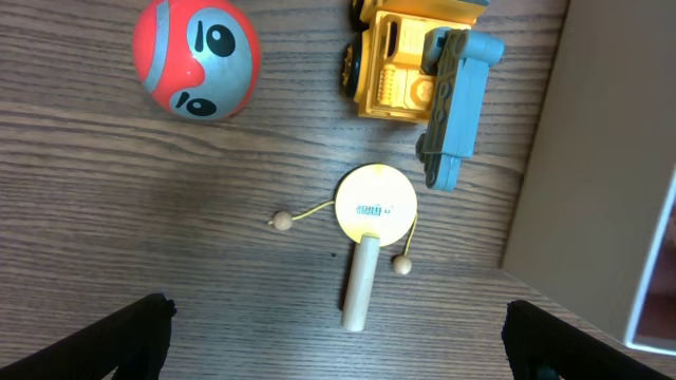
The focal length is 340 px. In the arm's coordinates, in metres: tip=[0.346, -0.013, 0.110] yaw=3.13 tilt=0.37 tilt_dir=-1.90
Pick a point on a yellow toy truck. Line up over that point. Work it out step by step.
Yellow toy truck: pixel (388, 84)
Spot straight below the gripper: (315, 224)
Error right in the image ≈ 0.030 m
Error up in the image ≈ 0.075 m
Image right, in the arm's axes = (cos(yaw), sin(yaw)) = (cos(3.13), sin(3.13)) = (-1.000, 0.012)
Image up, in the arm's axes = (-sin(yaw), cos(yaw)) = (-0.012, -1.000)
Move = error right · image right + error up · image up = 0.030 · (-1.000, 0.012) + 0.075 · (-0.012, -1.000) = (-0.031, -0.075) m
Target = tip + move = (0.346, -0.013) + (-0.031, -0.075) = (0.315, -0.088) m
Length of the move = √((-0.031)² + (-0.075)²) = 0.081 m
Lined up to begin with (within 0.02 m)? 0.081 ≥ 0.02, so no
